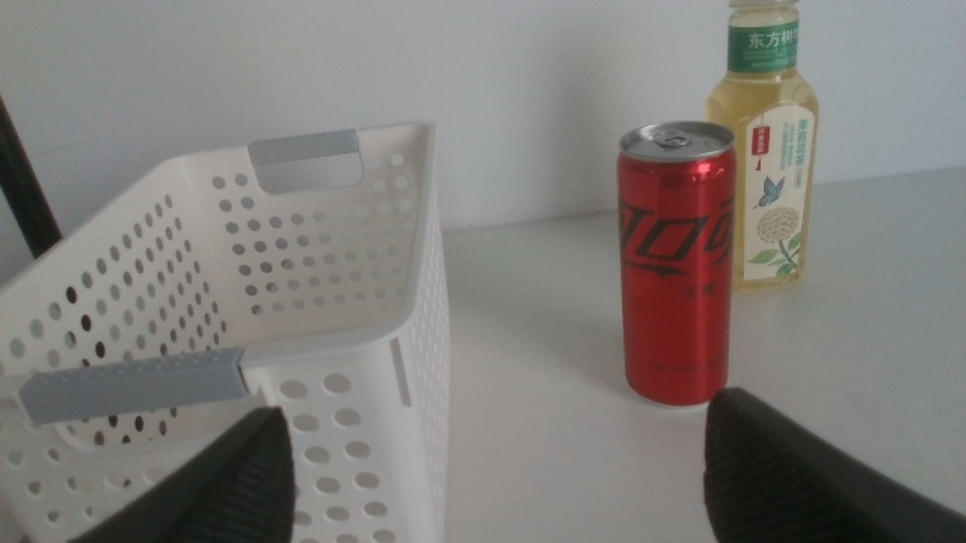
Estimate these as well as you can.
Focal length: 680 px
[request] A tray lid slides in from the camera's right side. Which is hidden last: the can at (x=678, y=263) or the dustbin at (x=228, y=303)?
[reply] The dustbin
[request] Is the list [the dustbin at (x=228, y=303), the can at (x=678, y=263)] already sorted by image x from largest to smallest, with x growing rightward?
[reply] No
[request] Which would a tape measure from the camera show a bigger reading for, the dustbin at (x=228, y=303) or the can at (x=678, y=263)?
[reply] The dustbin
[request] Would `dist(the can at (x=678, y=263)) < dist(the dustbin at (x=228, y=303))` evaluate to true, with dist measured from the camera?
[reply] Yes
